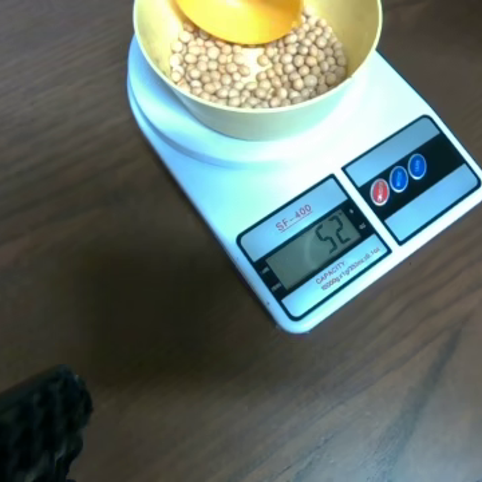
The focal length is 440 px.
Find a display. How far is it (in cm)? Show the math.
Location: (331, 236)
Endpoints: (276, 274), (351, 222)
Span in the image = sqrt((351 - 276)^2 + (274 - 222)^2) = 91 px
Physical span: about 5.1 cm
Depth = focal length * physical span / span in the image = 440 * 5.1 / 91 = 24.7 cm
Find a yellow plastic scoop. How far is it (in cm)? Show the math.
Location: (251, 22)
Endpoints: (193, 22), (299, 22)
Span in the image = 299 - 193 = 106 px
Physical span: about 5.9 cm
Depth = focal length * physical span / span in the image = 440 * 5.9 / 106 = 24.5 cm
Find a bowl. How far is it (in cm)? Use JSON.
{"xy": [265, 121], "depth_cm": 21.3}
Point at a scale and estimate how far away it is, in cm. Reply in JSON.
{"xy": [324, 201], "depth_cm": 24.4}
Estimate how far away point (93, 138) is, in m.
0.273
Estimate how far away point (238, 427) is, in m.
0.220
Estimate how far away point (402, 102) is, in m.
0.266
